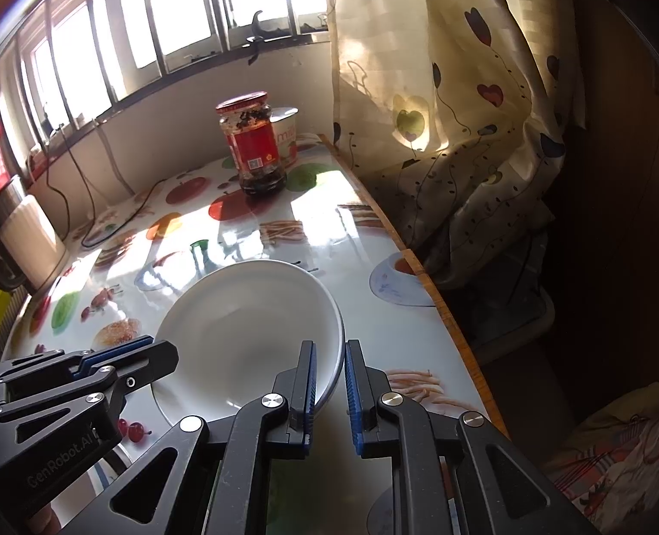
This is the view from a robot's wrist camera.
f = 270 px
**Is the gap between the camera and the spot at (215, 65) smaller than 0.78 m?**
yes

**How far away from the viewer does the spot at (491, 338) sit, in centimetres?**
48.8

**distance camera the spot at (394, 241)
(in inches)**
9.5

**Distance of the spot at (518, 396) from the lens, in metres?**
0.502

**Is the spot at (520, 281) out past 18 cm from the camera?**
yes

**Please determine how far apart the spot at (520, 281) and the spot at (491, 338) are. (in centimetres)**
14.2

